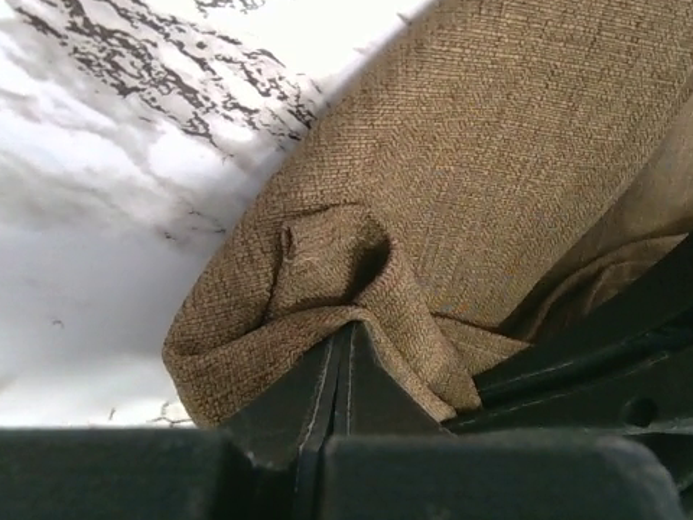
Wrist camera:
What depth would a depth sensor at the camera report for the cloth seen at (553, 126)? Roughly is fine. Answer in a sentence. Relative to the camera, the cloth seen at (553, 126) sits at a depth of 15 cm.
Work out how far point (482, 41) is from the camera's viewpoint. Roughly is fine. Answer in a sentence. Looking through the camera, point (482, 41) is about 13 cm away.
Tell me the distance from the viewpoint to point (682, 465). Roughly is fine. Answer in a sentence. From the viewpoint of this photo, point (682, 465) is 16 cm away.
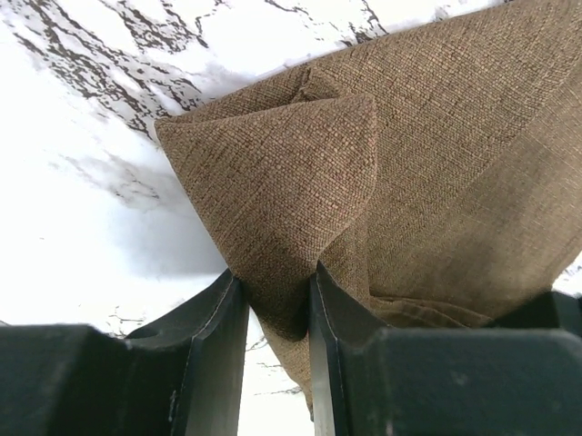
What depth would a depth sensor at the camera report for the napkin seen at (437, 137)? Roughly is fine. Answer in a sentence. Relative to the camera, the napkin seen at (437, 137) sits at a depth of 14 cm.
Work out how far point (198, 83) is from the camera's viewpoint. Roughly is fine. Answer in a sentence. Looking through the camera, point (198, 83) is about 11 cm away.
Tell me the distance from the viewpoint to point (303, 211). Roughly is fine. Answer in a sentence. From the viewpoint of this photo, point (303, 211) is 12 cm away.
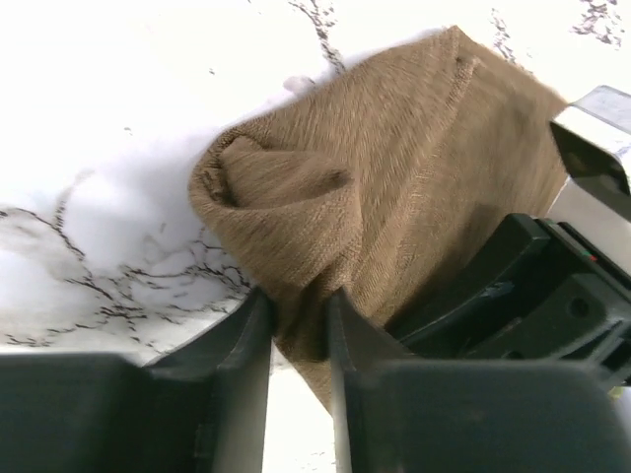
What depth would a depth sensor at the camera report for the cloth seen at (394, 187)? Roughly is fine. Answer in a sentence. Relative to the camera, the cloth seen at (394, 187) sits at a depth of 16 cm.
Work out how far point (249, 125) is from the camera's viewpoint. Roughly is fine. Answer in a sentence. Looking through the camera, point (249, 125) is about 12 cm away.
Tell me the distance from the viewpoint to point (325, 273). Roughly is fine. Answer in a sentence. From the viewpoint of this photo, point (325, 273) is 13 cm away.
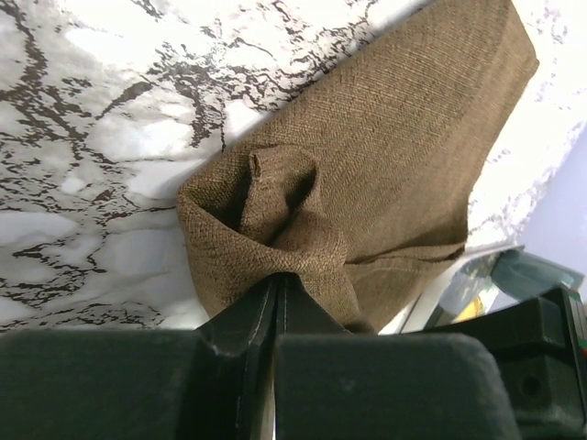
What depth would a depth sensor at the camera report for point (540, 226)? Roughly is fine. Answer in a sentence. Relative to the camera, point (540, 226) sits at a depth of 69 cm.
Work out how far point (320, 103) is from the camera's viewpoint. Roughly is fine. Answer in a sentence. Looking through the camera, point (320, 103) is about 13 cm away.
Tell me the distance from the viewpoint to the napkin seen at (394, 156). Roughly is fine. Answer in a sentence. From the viewpoint of this photo, the napkin seen at (394, 156) is 17 cm away.
